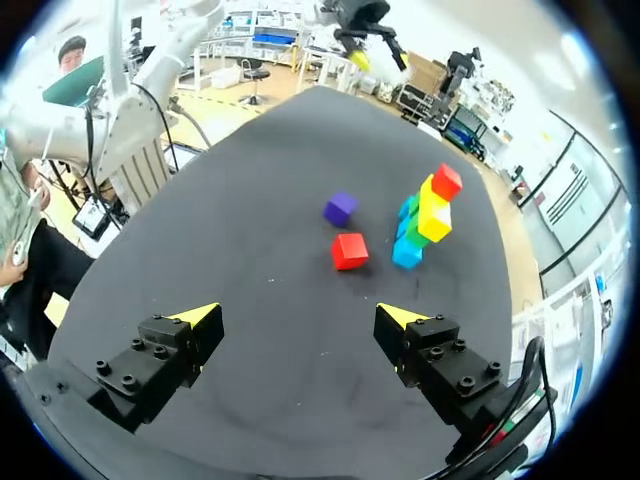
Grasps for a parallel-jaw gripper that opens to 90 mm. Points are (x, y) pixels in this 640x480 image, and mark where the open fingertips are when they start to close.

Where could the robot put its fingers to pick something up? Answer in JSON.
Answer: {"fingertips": [[323, 201], [354, 224]]}

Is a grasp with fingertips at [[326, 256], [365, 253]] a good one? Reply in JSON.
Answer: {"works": true}

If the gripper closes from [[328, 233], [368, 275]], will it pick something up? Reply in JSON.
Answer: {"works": true}

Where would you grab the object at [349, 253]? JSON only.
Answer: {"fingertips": [[317, 256], [372, 253]]}

